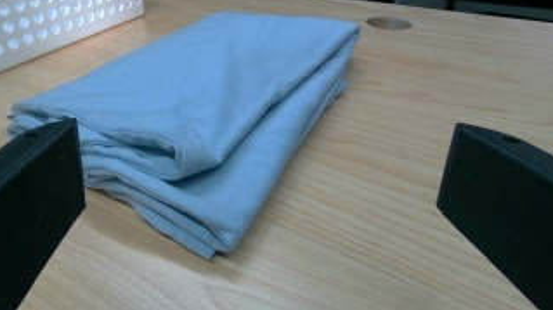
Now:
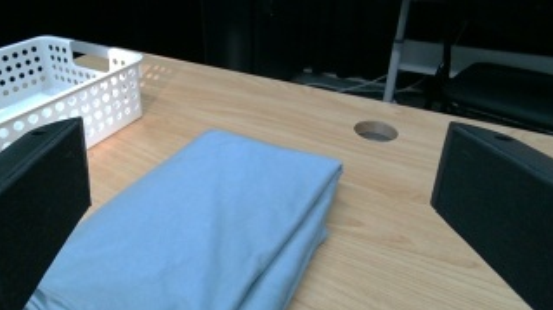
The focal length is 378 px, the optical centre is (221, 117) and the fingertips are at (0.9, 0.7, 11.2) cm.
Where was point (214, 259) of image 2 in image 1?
[230, 90]
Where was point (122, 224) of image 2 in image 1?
[130, 71]
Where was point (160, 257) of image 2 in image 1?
[172, 92]
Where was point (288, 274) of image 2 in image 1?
[311, 101]
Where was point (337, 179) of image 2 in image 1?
[354, 41]
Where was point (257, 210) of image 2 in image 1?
[273, 56]
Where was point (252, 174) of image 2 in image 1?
[265, 34]
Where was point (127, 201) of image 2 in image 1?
[136, 56]
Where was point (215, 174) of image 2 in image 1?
[227, 36]
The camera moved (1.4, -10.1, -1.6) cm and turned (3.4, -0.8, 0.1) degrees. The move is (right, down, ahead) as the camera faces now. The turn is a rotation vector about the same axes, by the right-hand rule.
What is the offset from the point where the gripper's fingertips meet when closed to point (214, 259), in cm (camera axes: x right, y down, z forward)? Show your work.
Same point in image 1: (230, 90)
Lens distortion: small
Corrected for the turn = (230, 90) rotated by (-3.4, 0.8, -0.1) degrees = (235, 112)
Shift in y = 112 - 259 = -147 px
Pixels from centre = 112 - 117 = -5 px
Depth = (focal length × move down - pixels from centre × move ahead) / shift = (378 × (-10.1) - (-5) × (-1.6)) / (-147) = (-3817.8 - 8) / (-147) = -3825.8 / (-147) = 26.0 cm
Right of the camera = (x - centre x) × depth / focal length = (214 - 221) × 26.0 / 378 = -0.5 cm
Down from the camera = (y - centre y) × depth / focal length = (259 - 117) × 26.0 / 378 = 9.8 cm
From the fingertips = (right, down, depth) - fingertips = (-0.5, 9.8, 26.0) - (0.9, 0.7, 11.2) = (-1.4, 9.1, 14.8) cm
If I closed now, would that point be between the fingertips? no
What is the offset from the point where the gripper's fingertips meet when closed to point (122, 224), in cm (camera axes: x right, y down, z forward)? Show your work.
Same point in image 1: (130, 71)
Lens distortion: small
Corrected for the turn = (130, 71) rotated by (-3.4, 0.8, -0.1) degrees = (136, 94)
Shift in y = 94 - 224 = -130 px
Pixels from centre = 94 - 117 = -23 px
Depth = (focal length × move down - pixels from centre × move ahead) / shift = (378 × (-10.1) - (-23) × (-1.6)) / (-130) = (-3817.8 - 36.8) / (-130) = -3854.6 / (-130) = 29.7 cm
Right of the camera = (x - centre x) × depth / focal length = (122 - 221) × 29.7 / 378 = -7.8 cm
Down from the camera = (y - centre y) × depth / focal length = (224 - 117) × 29.7 / 378 = 8.4 cm
From the fingertips = (right, down, depth) - fingertips = (-7.8, 8.4, 29.7) - (0.9, 0.7, 11.2) = (-8.7, 7.7, 18.5) cm
If I closed now, would that point be between the fingertips? no
